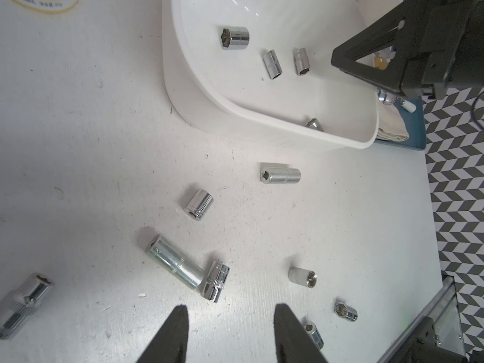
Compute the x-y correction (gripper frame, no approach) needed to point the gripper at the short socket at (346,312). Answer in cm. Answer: right by 16.6 / down by 16.3
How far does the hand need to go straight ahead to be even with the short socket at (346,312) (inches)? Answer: 4.2
